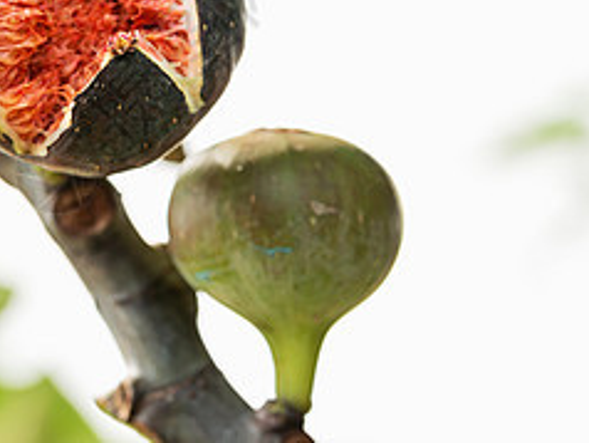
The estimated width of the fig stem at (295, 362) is 0.006 m.
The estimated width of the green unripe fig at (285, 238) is 0.036 m.
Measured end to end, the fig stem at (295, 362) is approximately 0.014 m.
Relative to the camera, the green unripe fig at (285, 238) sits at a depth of 0.305 m.
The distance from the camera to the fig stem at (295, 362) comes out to 0.312 m.
